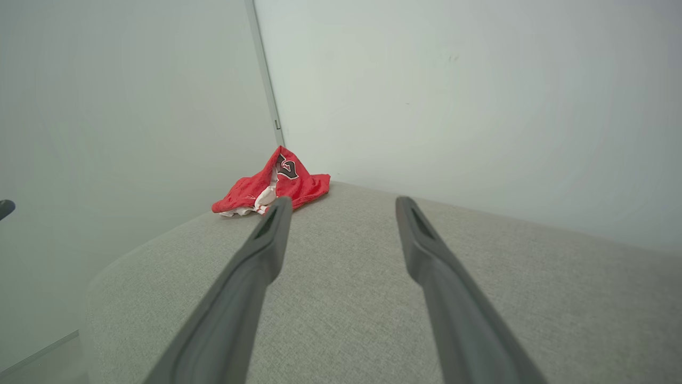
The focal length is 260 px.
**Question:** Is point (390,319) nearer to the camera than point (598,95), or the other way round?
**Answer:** point (390,319)

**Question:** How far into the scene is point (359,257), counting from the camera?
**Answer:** It's roughly 342 millimetres from the lens.

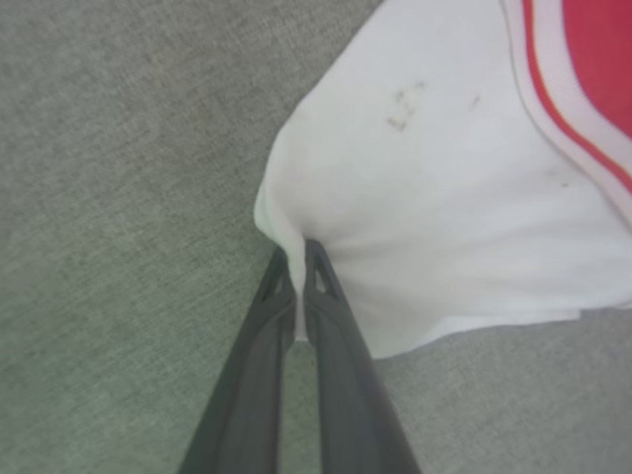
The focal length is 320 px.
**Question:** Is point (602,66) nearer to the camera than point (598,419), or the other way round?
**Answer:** point (602,66)

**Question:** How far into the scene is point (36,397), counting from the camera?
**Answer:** It's roughly 95 millimetres from the lens.

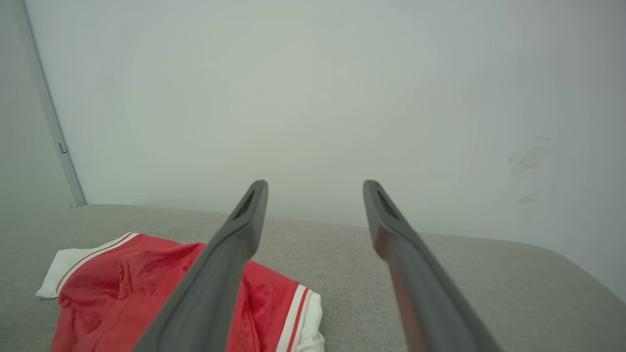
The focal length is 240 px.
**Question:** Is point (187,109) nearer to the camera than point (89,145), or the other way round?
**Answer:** point (187,109)

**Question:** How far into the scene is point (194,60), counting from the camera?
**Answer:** It's roughly 609 millimetres from the lens.

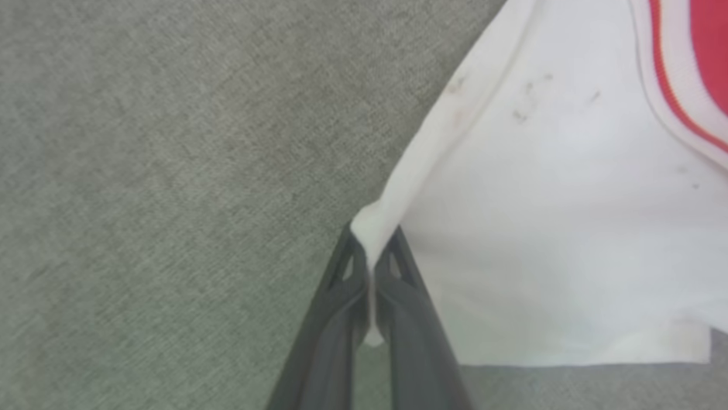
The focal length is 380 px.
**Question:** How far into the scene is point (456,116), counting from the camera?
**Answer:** It's roughly 99 millimetres from the lens.

